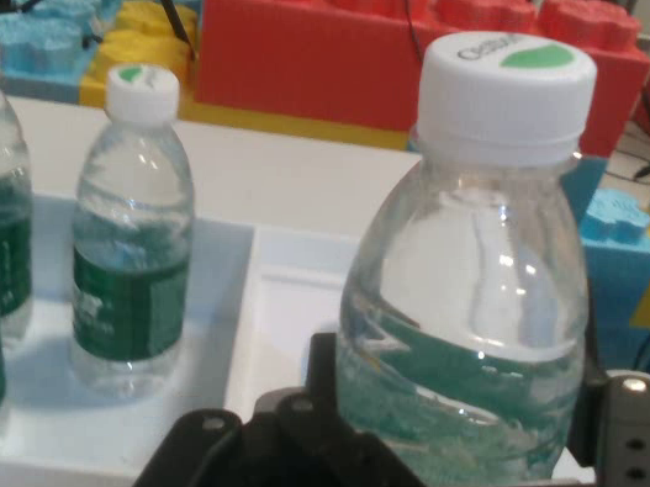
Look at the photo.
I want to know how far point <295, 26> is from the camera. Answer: 37.2 inches.
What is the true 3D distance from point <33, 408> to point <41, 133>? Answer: 12.5 inches.
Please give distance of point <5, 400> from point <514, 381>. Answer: 11.5 inches.
